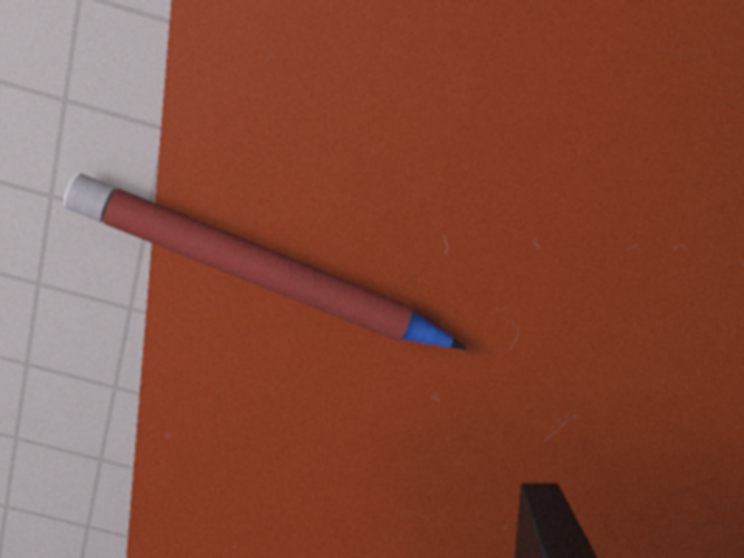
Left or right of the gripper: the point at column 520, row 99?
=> right
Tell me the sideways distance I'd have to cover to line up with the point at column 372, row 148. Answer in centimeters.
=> 2.2 cm to the right
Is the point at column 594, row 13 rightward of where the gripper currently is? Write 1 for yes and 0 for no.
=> 1
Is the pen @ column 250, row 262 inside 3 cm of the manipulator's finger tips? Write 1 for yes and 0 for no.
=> 0
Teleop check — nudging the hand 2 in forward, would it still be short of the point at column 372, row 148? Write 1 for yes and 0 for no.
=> 1
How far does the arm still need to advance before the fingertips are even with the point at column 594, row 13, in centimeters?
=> 9.2 cm
